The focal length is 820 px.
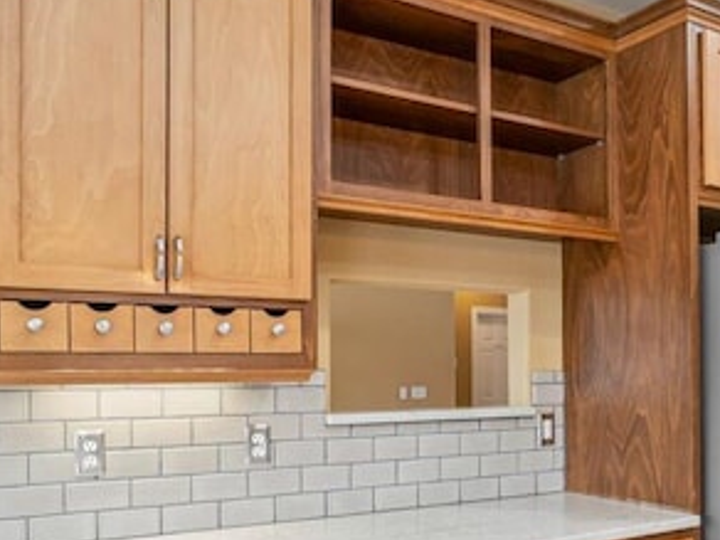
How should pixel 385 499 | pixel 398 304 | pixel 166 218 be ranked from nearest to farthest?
pixel 166 218
pixel 385 499
pixel 398 304

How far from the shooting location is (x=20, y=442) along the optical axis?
2139 mm

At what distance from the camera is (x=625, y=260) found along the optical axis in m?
2.65

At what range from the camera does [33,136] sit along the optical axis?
197 centimetres

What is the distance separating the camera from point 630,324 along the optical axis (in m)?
2.60

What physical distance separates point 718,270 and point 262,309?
4.46 feet

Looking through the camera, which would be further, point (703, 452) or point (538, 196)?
point (538, 196)

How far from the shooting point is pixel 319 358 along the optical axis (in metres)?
2.42

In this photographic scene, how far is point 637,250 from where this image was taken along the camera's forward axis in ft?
8.52

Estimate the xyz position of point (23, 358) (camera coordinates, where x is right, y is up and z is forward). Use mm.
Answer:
(-721, -204, 1908)

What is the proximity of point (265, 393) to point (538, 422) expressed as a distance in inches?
39.4

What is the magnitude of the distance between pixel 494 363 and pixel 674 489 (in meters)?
1.22

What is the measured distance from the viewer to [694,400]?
7.65ft

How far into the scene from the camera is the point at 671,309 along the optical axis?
7.96 feet

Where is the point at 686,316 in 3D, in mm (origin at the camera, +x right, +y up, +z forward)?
(995, -138, 2370)

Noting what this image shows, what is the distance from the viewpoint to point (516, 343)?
2883 millimetres

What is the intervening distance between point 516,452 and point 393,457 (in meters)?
0.49

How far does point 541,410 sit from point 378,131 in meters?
1.10

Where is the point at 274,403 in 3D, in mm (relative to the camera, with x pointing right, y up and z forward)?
(-239, -392, 2409)

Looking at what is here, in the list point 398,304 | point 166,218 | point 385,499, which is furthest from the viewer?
point 398,304

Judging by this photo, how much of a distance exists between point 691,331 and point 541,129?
0.82m

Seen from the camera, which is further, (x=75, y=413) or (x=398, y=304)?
(x=398, y=304)

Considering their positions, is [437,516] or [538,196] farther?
[538,196]
